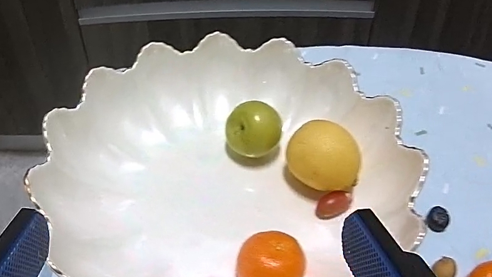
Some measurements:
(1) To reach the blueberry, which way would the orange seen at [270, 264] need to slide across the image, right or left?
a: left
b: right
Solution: b
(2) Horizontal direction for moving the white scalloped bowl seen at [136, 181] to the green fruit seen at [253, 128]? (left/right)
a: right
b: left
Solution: a
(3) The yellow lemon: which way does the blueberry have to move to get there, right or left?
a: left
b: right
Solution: a
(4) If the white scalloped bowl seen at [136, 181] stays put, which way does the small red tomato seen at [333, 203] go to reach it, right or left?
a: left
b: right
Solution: a
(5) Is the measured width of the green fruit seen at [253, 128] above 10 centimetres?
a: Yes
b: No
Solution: b
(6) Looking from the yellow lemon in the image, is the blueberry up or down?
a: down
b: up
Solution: a
